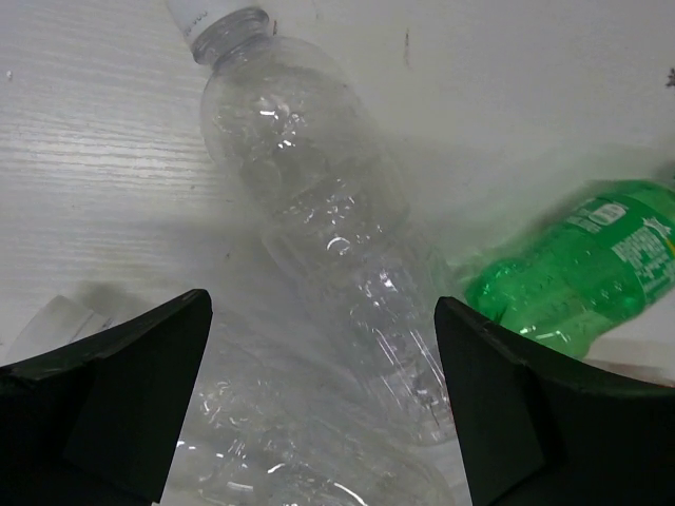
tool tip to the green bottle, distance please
Around 0.131 meters to the green bottle.
